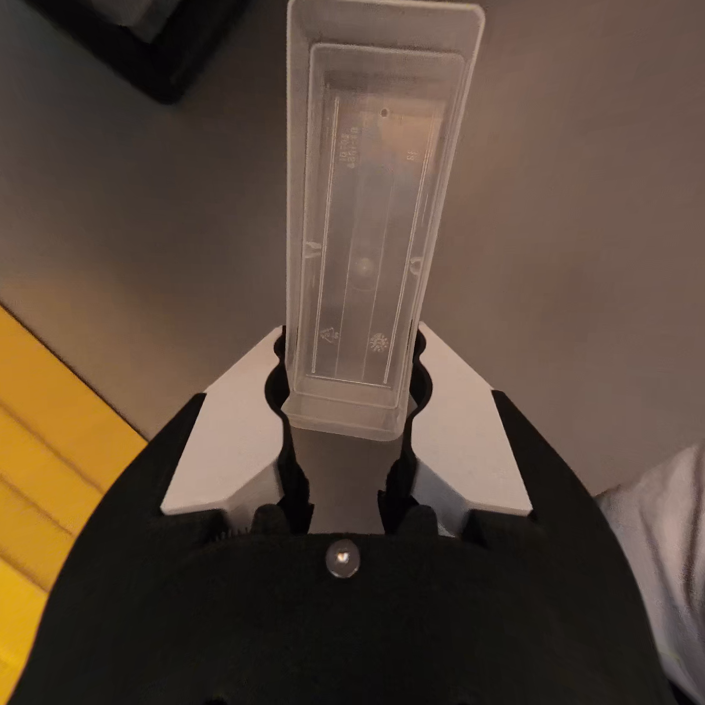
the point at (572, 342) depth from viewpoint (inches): 7.3
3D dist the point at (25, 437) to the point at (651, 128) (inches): 14.9
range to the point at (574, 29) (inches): 5.7
